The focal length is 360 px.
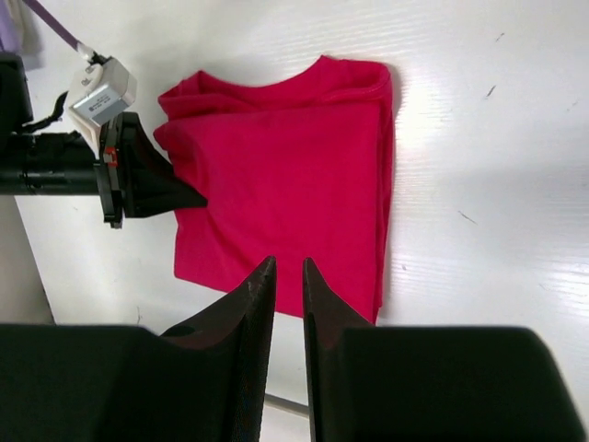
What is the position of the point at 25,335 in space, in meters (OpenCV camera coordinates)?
(-0.026, 0.011, 0.034)

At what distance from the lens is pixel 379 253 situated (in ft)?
1.063

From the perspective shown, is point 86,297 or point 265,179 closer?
point 265,179

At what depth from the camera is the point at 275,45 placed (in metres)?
0.328

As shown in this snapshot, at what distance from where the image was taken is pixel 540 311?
0.287 meters

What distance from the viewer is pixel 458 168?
0.938 ft

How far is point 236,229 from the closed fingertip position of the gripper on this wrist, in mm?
246

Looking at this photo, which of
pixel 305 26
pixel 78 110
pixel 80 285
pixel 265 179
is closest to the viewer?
pixel 78 110

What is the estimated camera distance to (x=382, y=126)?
0.293m

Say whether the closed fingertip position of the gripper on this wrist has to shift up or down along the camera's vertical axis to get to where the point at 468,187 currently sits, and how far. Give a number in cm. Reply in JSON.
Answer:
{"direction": "up", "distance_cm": 4.4}

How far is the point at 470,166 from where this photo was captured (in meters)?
0.281

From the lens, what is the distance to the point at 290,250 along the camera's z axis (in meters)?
0.364

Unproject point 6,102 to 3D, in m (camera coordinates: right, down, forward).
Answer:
(-0.237, -0.093, 0.287)

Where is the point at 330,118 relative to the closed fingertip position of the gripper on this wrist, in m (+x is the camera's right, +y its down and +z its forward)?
(0.030, -0.104, 0.157)

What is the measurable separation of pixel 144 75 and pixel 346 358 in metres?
0.458

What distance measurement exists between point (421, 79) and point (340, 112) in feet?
0.220

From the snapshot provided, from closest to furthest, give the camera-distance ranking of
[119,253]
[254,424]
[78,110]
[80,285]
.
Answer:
1. [254,424]
2. [78,110]
3. [119,253]
4. [80,285]

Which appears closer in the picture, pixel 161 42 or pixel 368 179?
pixel 368 179

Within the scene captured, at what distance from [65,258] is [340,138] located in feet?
1.797

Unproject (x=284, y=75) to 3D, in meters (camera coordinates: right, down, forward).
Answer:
(-0.017, -0.132, 0.332)

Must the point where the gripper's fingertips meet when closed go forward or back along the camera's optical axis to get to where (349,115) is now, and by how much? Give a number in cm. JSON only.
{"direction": "forward", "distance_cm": 14.9}

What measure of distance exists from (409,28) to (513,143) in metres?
0.116

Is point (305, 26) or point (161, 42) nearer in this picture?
point (305, 26)

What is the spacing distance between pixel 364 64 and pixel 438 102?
0.067 m

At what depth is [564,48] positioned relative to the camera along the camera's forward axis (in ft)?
0.772

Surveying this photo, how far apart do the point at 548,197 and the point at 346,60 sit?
0.189 meters

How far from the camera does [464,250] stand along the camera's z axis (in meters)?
0.302
